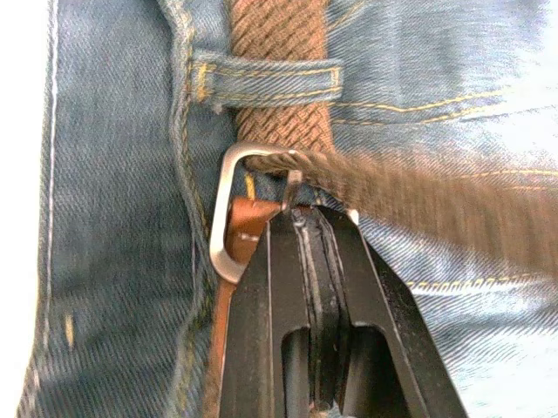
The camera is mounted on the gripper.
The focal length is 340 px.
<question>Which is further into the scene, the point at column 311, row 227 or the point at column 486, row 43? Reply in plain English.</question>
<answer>The point at column 486, row 43 is the more distant one.</answer>
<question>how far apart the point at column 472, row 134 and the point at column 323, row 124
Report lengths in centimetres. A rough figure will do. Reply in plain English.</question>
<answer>I'd say 6 centimeters.</answer>
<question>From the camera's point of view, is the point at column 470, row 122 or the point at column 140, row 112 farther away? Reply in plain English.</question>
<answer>The point at column 470, row 122, it's more distant.</answer>
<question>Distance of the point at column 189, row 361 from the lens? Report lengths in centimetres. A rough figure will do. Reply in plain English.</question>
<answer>9 centimeters from the camera.</answer>
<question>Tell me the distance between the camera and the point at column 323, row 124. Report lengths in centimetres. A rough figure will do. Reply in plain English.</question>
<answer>The depth is 11 centimeters.</answer>
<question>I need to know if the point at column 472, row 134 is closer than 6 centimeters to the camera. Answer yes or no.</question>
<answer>no</answer>
